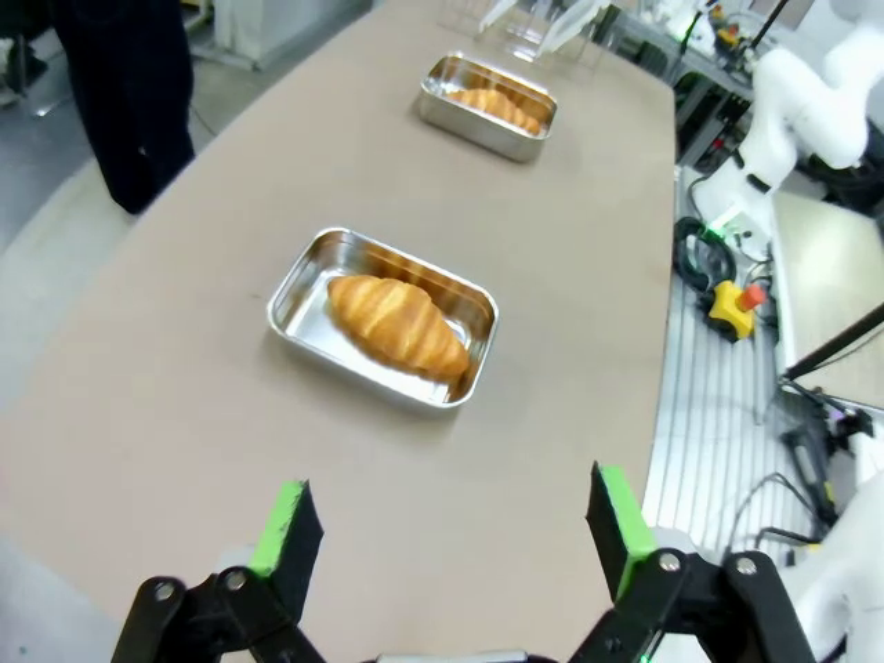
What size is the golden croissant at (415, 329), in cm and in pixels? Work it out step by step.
True span ≈ 13.0 cm
Edge pixels: (330, 301), (464, 345)
Apparent span = √((464 − 330)² + (345 − 301)²) = 141 px
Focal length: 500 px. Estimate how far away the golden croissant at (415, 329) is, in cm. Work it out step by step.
Depth = focal length × true span ÷ apparent span = 500 × 13.0 ÷ 141 = 46.1 cm
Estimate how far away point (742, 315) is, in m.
0.757
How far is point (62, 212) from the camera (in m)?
1.397
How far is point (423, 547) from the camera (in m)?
0.391
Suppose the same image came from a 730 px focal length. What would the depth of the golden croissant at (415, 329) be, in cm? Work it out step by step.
Depth = focal length × true span ÷ apparent span = 730 × 13.0 ÷ 141 = 67.3 cm
